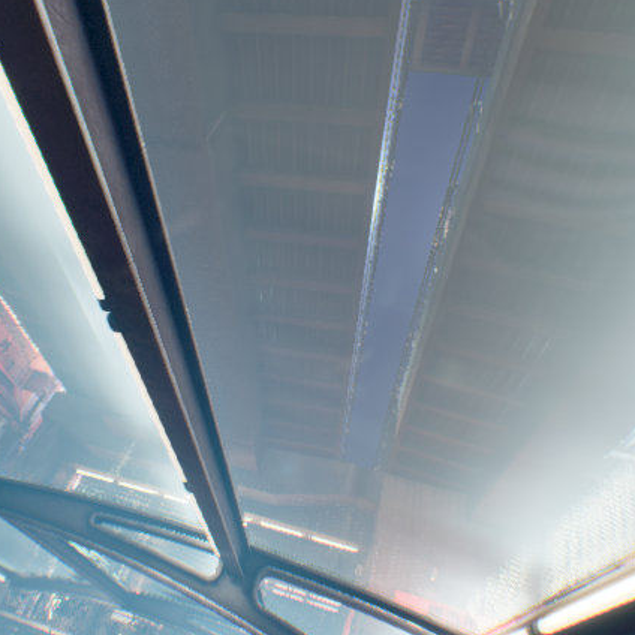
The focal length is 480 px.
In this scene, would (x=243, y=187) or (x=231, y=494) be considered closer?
(x=231, y=494)

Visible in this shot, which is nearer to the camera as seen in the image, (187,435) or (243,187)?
(187,435)

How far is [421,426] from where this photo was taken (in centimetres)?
1914

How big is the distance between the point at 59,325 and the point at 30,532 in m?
10.9

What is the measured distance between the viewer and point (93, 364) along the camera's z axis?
59.6ft

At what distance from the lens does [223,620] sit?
11597 mm

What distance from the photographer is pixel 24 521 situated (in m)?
6.15

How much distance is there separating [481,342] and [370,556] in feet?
35.6

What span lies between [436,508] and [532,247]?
43.7 ft

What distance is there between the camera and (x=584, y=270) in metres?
12.1

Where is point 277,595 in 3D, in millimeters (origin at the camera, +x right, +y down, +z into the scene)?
(-3687, 24422, 42953)

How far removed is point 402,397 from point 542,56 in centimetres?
1369

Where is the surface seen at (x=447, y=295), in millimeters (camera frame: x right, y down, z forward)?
(3490, -625, 13457)

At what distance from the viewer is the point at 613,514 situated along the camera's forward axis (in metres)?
20.4

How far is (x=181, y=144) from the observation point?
9738 millimetres

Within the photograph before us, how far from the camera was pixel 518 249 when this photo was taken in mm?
12188

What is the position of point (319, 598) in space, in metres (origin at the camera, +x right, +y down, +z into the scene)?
(0.00, 18.63, 32.66)

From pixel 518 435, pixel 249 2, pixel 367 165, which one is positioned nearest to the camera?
pixel 249 2

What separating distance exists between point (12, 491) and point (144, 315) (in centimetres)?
593

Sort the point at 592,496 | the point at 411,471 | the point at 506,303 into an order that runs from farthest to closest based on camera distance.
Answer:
the point at 411,471 → the point at 592,496 → the point at 506,303

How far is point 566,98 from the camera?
9.39 metres

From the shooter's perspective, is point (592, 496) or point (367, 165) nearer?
point (367, 165)

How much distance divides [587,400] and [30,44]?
14.5 m
